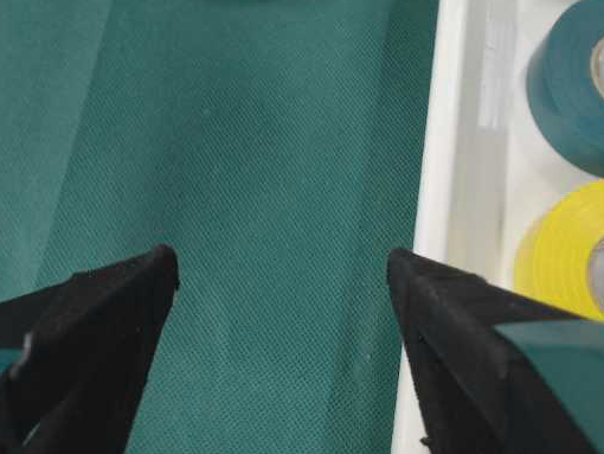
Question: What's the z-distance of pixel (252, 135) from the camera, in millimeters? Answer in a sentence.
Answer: Pixel (252, 135) is at a depth of 285mm.

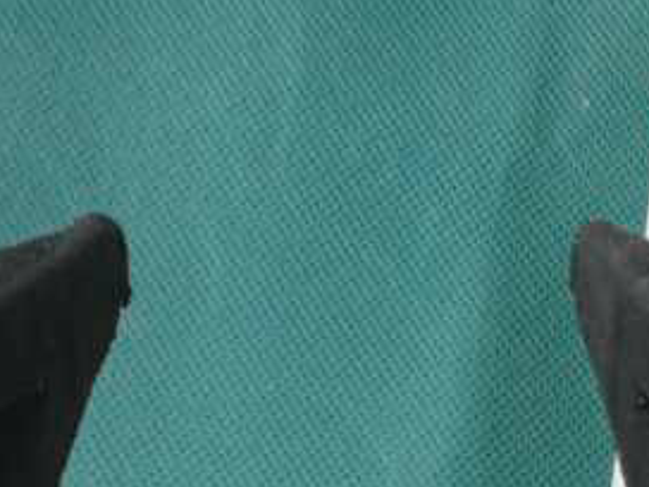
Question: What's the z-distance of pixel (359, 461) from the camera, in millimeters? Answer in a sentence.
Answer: Pixel (359, 461) is at a depth of 243mm.

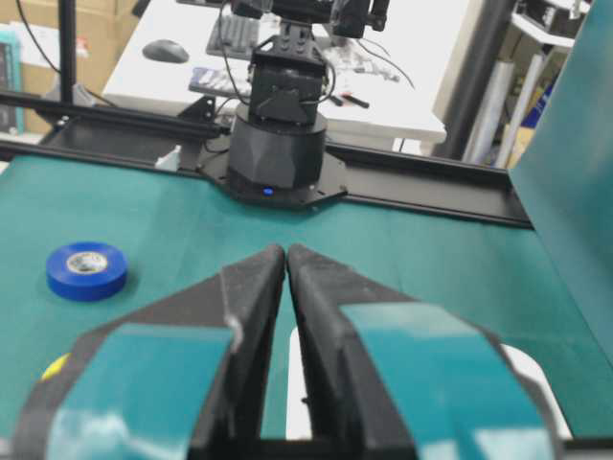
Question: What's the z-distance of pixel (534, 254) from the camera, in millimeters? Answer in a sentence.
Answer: Pixel (534, 254) is at a depth of 817mm.

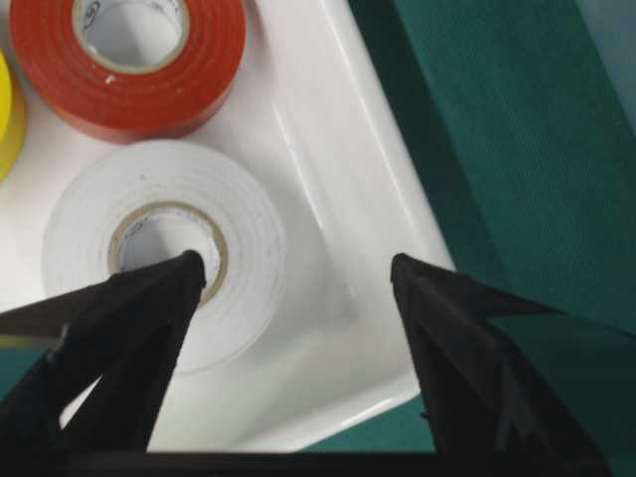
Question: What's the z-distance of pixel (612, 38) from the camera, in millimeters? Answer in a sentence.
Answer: Pixel (612, 38) is at a depth of 265mm.

